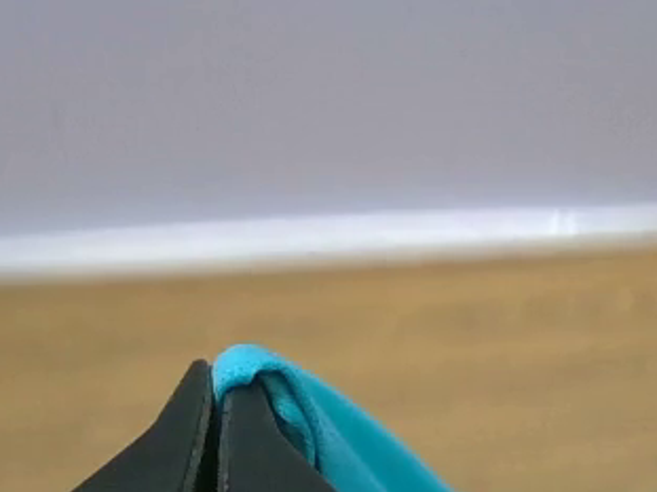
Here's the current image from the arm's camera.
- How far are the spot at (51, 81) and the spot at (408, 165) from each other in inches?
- approximately 11.2 in
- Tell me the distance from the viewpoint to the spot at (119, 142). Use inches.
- approximately 24.4 in
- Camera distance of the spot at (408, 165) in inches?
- approximately 26.6 in
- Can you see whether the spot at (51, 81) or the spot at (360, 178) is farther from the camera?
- the spot at (360, 178)
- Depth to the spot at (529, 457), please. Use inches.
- approximately 23.0 in
